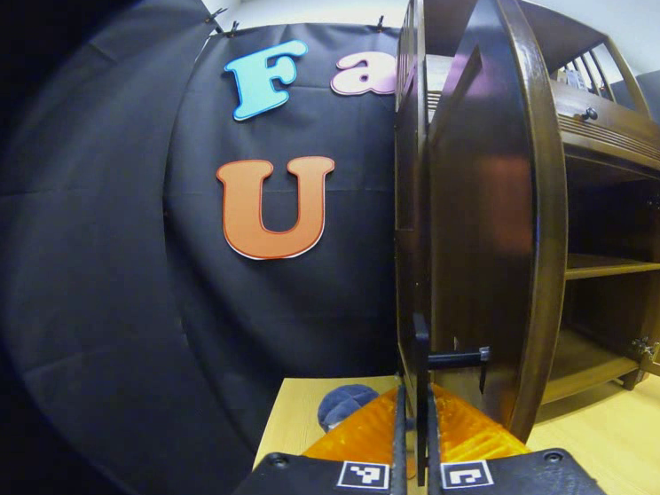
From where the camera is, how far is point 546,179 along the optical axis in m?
0.086

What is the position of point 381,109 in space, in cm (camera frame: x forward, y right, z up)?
(69.3, 11.0, 43.2)

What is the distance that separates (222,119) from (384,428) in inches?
32.92

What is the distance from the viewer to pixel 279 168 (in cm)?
70.4

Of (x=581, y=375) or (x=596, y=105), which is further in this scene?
(x=581, y=375)

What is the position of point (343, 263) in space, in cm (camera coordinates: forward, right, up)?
(70.8, 3.4, -4.4)

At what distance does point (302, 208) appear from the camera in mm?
703

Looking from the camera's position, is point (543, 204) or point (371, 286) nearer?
point (543, 204)

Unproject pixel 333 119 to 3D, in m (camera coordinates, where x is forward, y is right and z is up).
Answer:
(0.700, -0.013, 0.388)

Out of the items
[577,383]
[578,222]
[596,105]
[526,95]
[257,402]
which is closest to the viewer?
[526,95]

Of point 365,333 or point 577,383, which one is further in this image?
point 365,333

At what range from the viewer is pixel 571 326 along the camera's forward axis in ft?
1.861

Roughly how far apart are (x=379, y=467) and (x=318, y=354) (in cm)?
71.5

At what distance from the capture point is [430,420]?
0.087 m

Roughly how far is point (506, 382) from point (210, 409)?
798mm

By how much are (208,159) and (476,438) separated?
2.629 feet

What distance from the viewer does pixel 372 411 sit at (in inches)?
4.11

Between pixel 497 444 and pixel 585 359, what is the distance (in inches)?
25.58

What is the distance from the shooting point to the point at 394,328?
70.9 cm

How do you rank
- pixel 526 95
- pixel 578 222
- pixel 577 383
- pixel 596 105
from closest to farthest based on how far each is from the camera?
1. pixel 526 95
2. pixel 596 105
3. pixel 577 383
4. pixel 578 222

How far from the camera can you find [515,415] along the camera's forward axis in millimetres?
94

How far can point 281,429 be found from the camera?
464 mm

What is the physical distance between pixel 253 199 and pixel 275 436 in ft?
1.981
